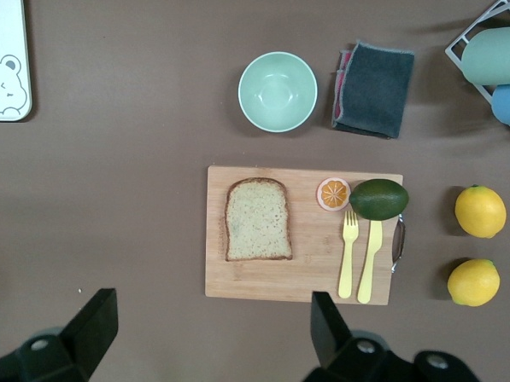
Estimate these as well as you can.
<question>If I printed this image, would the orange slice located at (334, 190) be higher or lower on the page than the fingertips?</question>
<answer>Higher</answer>
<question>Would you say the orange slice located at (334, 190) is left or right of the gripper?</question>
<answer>Right</answer>
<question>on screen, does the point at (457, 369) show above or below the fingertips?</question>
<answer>Below</answer>
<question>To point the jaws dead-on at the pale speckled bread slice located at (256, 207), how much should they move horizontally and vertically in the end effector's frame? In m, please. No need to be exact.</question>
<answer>Right by 0.05 m, then down by 0.04 m</answer>
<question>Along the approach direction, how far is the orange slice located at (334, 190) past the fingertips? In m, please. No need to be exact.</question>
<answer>0.39 m</answer>
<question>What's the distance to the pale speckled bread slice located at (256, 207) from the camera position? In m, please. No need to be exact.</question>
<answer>0.57 m</answer>
